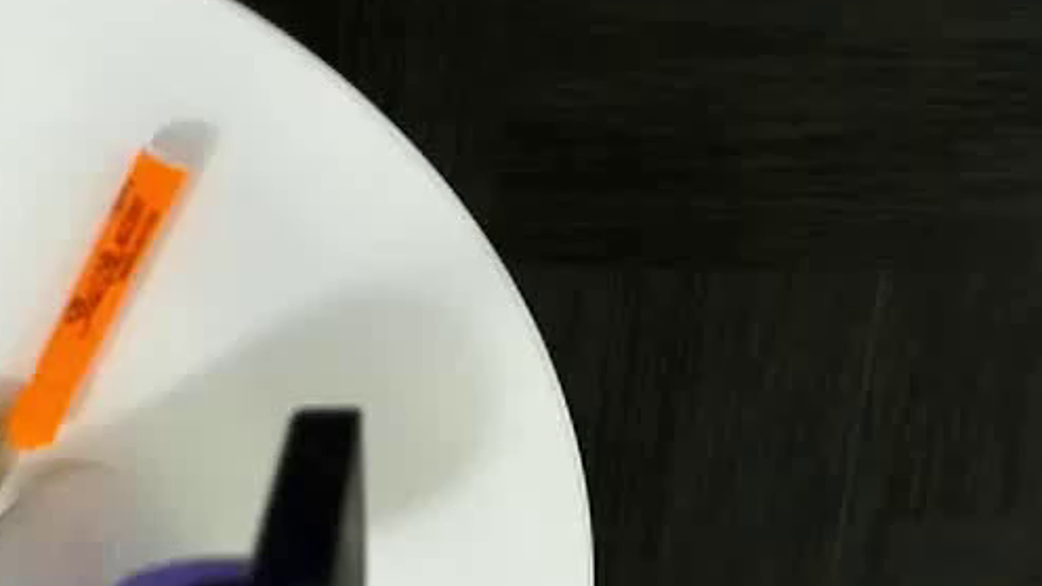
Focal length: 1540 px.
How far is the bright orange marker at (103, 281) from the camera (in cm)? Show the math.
Real size ≈ 12.2 cm
Opposite edges: (19, 451), (165, 159)
Size in the image = √((165 − 19)² + (451 − 159)²) = 326 px
Distance from the camera = focal length × real size / size in the image = 1540 × 12.2 / 326 = 57.6 cm
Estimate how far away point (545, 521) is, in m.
0.645
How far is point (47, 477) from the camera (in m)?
0.573
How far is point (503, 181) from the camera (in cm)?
140.5
